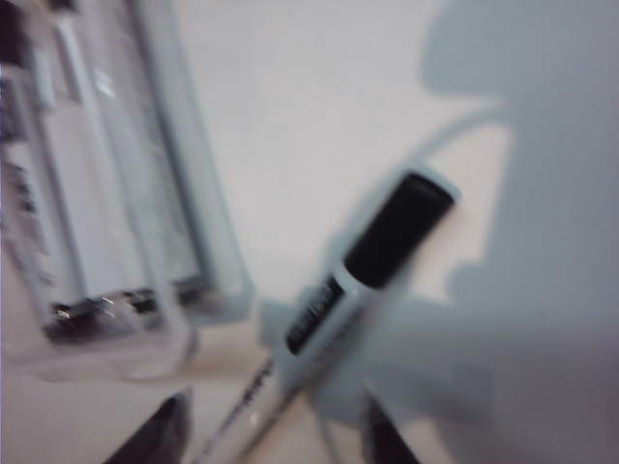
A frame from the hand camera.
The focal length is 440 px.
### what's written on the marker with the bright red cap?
the cap is black, not red

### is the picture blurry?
yes, the whole shot looks out of focus.

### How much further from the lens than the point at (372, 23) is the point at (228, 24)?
Approx. 23 mm

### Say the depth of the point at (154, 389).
Approx. 194 mm

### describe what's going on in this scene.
a white and black marker lies diagonally on a pale surface, with dark gripper tips showing at the bottom edge. to the left is a clear plastic case holding some long white and dark items. soft shadows fall across the right side, and everything is a bit blurry.

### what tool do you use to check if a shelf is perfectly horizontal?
a spirit level

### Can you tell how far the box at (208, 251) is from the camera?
Approx. 166 mm

